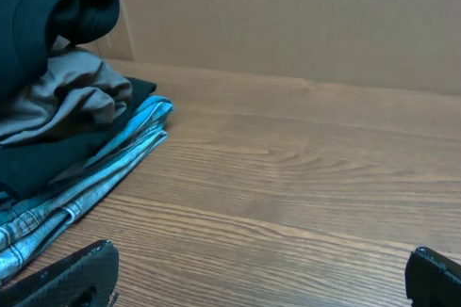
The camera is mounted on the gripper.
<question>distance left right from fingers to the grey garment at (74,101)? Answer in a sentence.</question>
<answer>It's 17.0 centimeters left.</answer>
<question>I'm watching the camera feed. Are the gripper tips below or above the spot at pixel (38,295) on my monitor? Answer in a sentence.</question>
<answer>In the 2D image, the gripper tips are above the spot at pixel (38,295).</answer>
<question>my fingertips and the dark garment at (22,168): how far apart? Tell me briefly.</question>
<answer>Around 23.4 centimeters to the dark garment at (22,168).</answer>
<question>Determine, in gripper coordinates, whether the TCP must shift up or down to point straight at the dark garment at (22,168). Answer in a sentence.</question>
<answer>It's down in the gripper's frame.</answer>
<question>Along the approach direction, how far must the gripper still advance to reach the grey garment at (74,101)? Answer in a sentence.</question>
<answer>I'd say 19.2 centimeters.</answer>
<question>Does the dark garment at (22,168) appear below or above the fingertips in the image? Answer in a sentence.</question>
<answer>The dark garment at (22,168) appears above the fingertips in the image.</answer>
